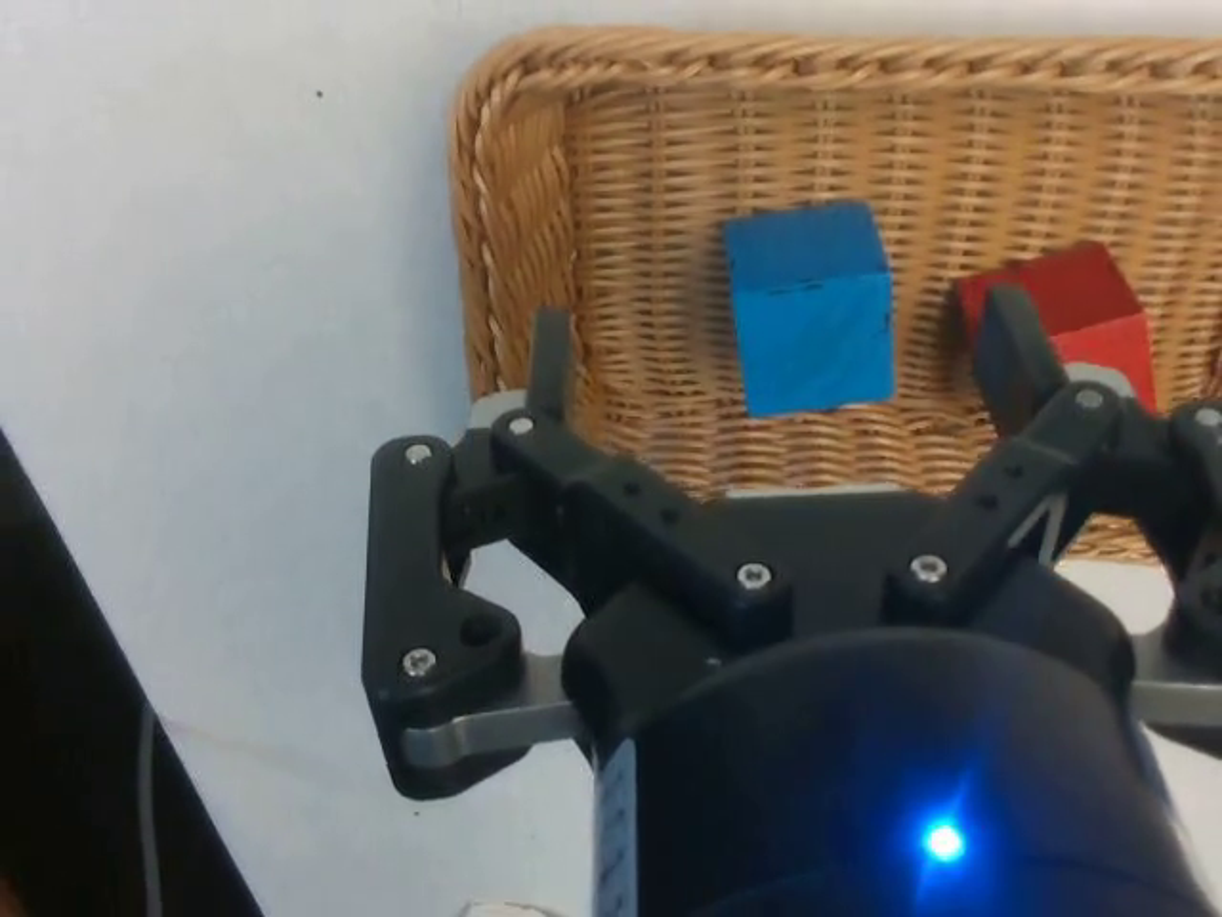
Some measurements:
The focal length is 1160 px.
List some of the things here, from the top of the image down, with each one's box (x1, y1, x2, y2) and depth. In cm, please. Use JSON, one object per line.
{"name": "brown wicker basket", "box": [451, 29, 1222, 493], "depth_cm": 39.6}
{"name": "blue cube", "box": [724, 201, 895, 416], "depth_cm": 36.2}
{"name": "red cube", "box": [955, 243, 1157, 411], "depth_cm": 37.8}

